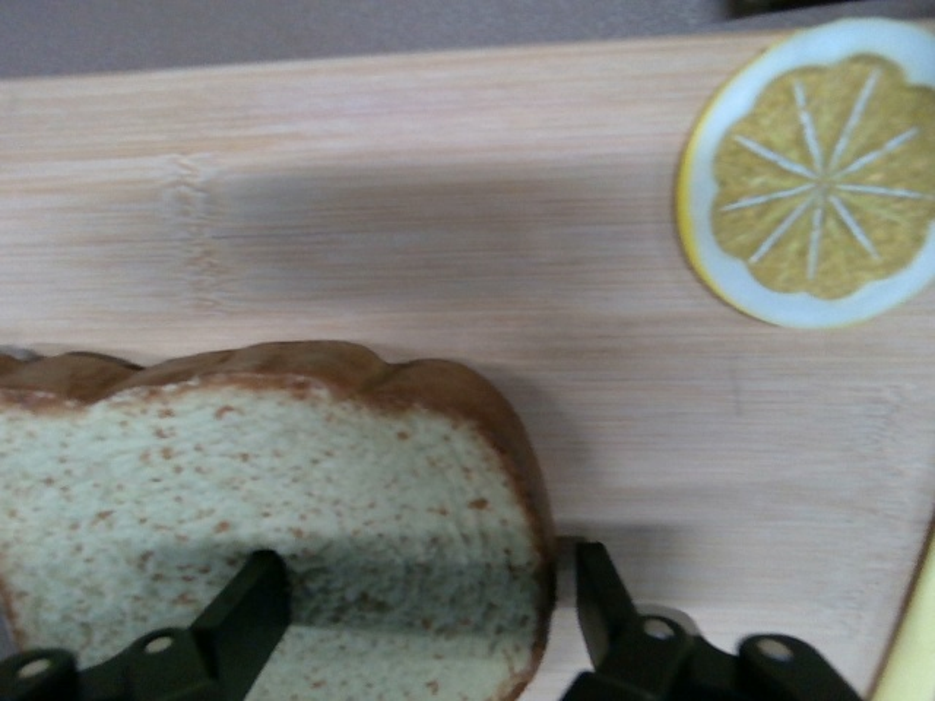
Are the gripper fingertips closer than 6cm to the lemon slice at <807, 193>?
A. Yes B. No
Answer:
B. No
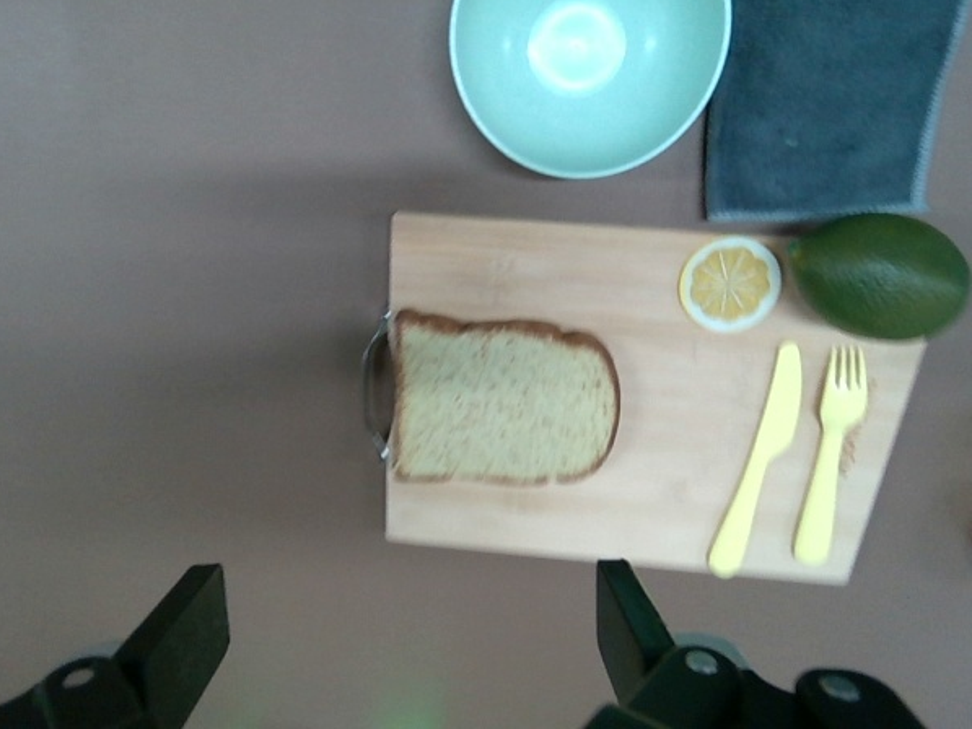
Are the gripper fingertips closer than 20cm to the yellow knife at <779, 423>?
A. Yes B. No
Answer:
B. No
